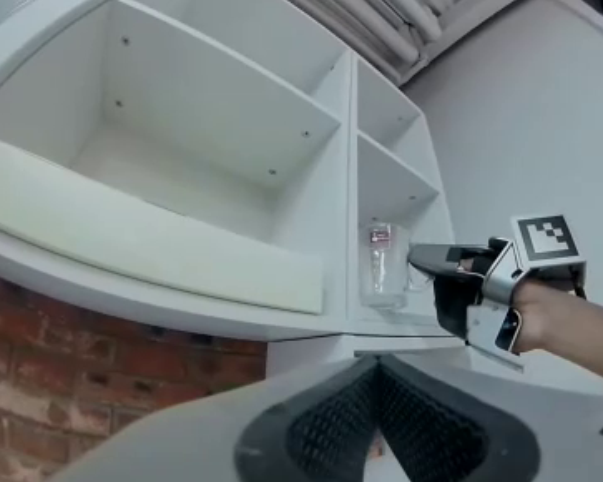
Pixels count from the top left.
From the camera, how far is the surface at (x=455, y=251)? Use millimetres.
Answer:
239 mm
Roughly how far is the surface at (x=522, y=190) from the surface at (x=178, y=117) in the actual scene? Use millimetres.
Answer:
953 mm
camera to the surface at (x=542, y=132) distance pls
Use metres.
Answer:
0.562 m
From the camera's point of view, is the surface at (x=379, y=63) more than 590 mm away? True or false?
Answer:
true
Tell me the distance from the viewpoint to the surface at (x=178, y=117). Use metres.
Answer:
0.417 m
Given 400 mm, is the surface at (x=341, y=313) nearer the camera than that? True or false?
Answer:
true
